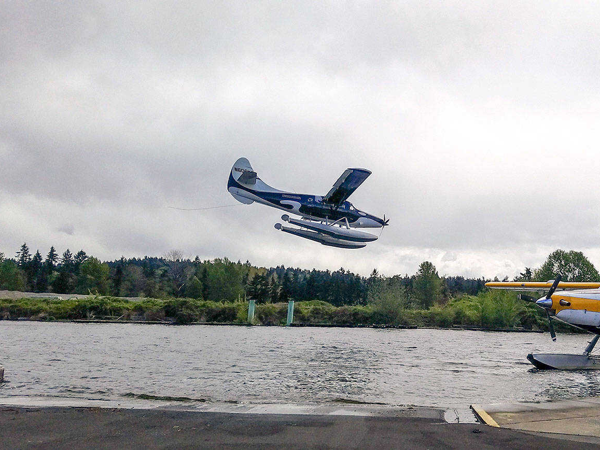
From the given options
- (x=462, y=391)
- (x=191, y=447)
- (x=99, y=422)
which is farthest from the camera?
(x=462, y=391)

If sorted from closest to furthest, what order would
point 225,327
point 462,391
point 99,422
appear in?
point 99,422 < point 462,391 < point 225,327

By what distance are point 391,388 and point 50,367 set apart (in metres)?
12.6

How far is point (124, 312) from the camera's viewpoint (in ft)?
222

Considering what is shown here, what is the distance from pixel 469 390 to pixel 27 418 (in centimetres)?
1107

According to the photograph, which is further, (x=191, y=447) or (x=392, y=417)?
(x=392, y=417)

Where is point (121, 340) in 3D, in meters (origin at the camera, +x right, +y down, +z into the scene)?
(-12.30, 7.96, 34.25)

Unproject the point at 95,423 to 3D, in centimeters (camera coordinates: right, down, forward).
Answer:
(-301, 294, 736)

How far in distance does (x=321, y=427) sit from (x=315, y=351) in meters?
21.6

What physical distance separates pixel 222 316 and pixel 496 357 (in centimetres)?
5013

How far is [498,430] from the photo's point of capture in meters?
6.94

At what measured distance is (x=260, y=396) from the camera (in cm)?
1230

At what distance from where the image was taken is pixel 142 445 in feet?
20.2

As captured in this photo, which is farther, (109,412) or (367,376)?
(367,376)

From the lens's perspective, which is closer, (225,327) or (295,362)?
(295,362)

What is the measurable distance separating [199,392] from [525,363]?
54.4 ft

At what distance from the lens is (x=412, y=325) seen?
72289 millimetres

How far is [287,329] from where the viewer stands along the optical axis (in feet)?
189

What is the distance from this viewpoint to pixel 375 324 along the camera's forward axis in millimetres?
71453

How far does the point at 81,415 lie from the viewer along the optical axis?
8027mm

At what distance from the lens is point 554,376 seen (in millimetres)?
17624

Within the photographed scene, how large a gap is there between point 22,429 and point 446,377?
13777mm

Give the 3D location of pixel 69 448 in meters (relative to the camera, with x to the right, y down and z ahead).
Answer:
(-2.72, 2.64, 5.89)
